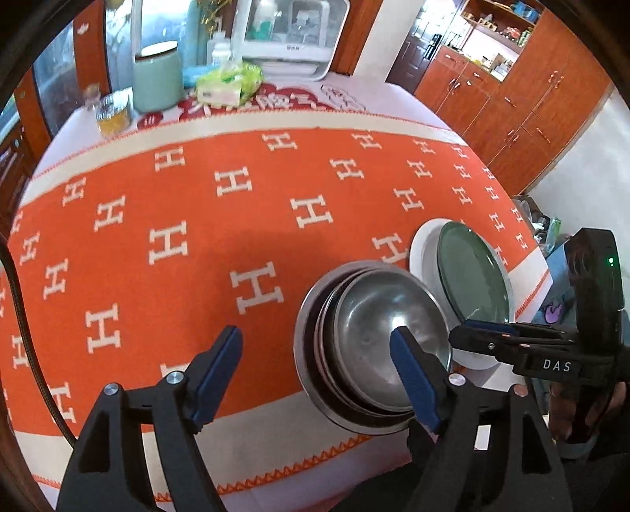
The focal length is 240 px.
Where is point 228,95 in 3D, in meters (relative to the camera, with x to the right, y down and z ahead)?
(-0.160, -0.324, 0.351)

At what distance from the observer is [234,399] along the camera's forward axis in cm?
18.1

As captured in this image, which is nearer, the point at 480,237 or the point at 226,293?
the point at 226,293

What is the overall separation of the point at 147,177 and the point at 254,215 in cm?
17.1

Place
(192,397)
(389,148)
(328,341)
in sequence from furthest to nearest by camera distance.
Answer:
(389,148) → (328,341) → (192,397)

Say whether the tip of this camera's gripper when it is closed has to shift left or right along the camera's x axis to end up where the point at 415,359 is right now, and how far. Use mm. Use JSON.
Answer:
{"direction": "right", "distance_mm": 41}

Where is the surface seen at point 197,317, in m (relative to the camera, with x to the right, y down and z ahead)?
(-0.108, 0.047, 0.205)

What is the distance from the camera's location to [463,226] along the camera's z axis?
302mm

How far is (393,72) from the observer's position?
2315 mm

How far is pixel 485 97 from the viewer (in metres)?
1.195

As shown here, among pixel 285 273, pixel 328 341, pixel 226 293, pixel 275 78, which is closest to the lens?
pixel 328 341

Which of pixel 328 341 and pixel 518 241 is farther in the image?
pixel 518 241

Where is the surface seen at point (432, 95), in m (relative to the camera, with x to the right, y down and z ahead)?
(1.112, -1.596, 1.633)

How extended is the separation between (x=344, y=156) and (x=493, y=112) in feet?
6.250

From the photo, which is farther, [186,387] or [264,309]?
[264,309]

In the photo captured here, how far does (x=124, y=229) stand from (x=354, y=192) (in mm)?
309

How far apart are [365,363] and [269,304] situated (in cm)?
11.2

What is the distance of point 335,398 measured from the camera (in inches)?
5.84

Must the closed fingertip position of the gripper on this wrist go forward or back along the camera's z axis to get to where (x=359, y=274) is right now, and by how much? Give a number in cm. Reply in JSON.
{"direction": "forward", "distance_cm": 5.5}

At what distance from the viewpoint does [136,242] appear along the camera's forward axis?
21.8 centimetres

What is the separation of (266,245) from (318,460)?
224 millimetres

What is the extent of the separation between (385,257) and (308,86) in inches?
19.82

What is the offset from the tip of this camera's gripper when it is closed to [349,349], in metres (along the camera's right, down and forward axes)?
(0.024, 0.020, 0.024)

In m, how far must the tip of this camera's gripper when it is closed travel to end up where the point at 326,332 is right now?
0.029

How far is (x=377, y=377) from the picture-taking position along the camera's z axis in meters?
0.153

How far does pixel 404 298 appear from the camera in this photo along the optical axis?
0.616 ft

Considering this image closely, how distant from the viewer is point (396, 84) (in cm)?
237.8
